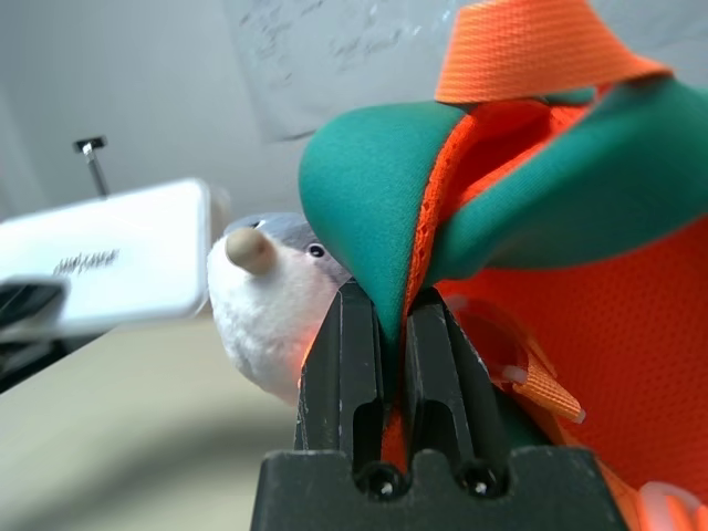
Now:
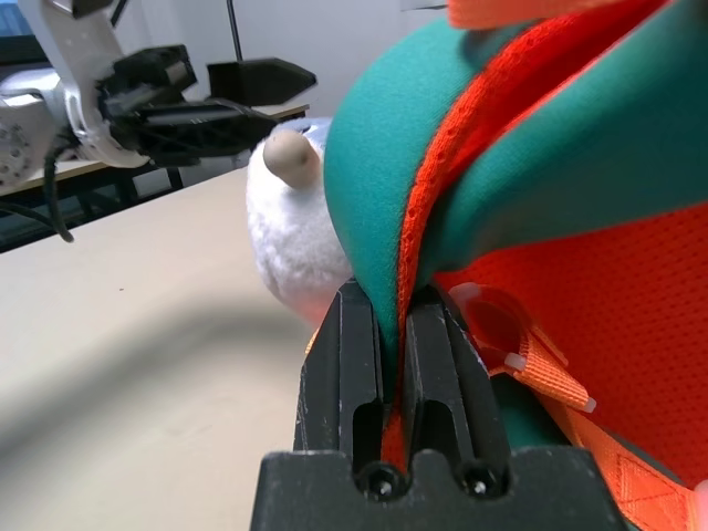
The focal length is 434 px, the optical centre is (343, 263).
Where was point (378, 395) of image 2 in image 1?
on the gripper
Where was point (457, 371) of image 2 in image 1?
on the gripper
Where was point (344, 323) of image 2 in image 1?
on the gripper
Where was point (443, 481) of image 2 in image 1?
on the gripper
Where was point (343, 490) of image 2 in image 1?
on the gripper
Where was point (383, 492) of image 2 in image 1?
on the gripper
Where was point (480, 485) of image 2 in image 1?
on the gripper
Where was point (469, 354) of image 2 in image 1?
on the gripper
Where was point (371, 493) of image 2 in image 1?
on the gripper
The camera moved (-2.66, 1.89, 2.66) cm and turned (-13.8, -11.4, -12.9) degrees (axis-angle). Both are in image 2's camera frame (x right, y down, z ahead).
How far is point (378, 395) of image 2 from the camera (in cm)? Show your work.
In image 1: it moves with the camera, so can't triangulate
Depth ≈ 8.1 cm
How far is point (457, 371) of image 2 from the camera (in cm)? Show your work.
In image 1: it moves with the camera, so can't triangulate
Depth ≈ 8.5 cm
